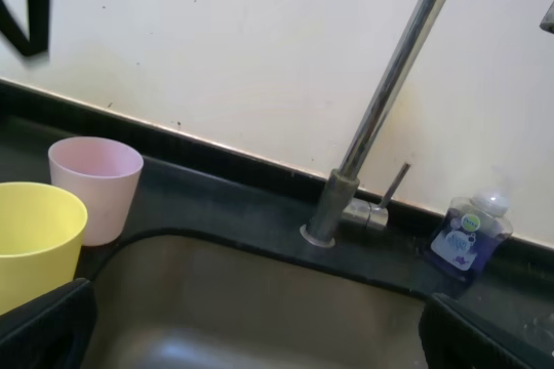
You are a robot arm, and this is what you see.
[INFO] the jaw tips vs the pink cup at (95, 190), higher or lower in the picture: Lower.
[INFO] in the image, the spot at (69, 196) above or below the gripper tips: Above.
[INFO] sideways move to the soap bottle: Right: 10.4 in.
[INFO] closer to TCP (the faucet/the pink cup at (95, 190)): The pink cup.
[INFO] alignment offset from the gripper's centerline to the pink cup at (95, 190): Left: 5.3 in; down: 2.1 in.
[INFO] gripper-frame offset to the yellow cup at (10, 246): Left: 6.9 in; down: 2.8 in; forward: 4.5 in.
